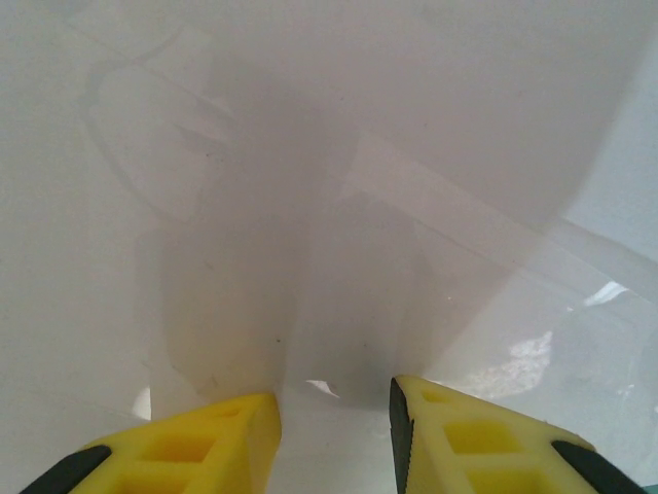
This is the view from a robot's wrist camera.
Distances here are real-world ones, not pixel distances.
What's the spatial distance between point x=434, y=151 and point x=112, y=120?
About 2.3 in
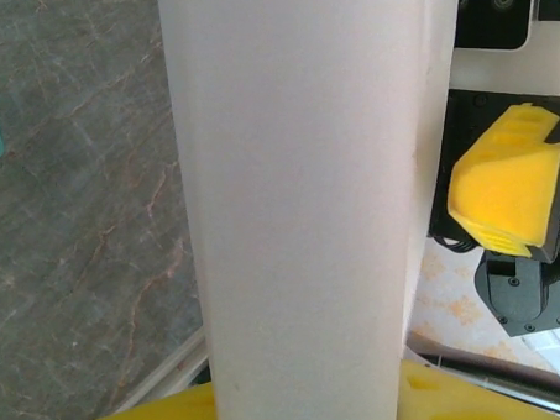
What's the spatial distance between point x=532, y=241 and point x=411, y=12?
About 4.8 in
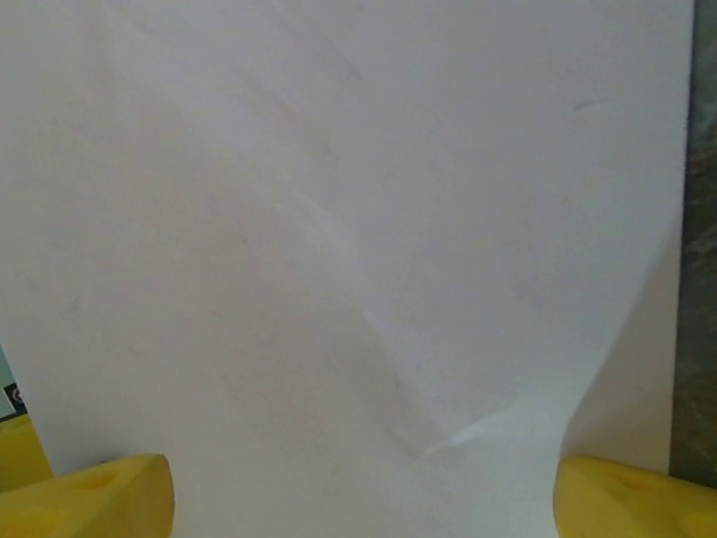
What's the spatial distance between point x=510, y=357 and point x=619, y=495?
About 1.0 in
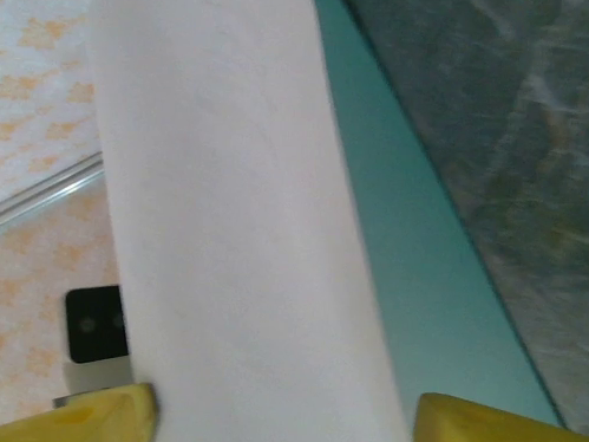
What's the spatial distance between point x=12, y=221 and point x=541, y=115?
About 34.9 in
